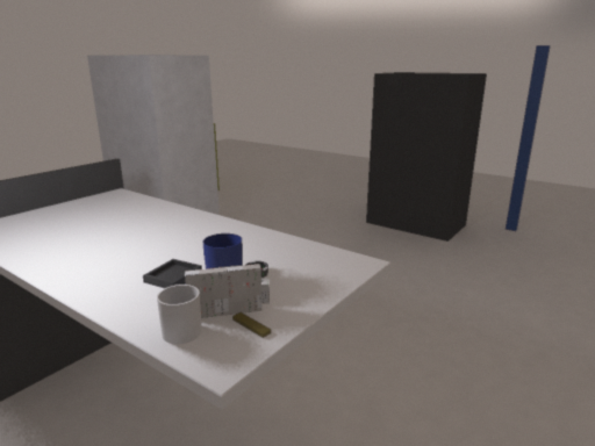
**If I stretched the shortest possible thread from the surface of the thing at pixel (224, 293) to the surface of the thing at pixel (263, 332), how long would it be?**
~8 mm.

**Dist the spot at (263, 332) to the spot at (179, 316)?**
~161 mm.

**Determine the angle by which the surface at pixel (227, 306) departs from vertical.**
~0°.

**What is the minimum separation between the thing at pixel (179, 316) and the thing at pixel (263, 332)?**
~65 mm.

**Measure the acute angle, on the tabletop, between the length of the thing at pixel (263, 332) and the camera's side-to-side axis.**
~44°.

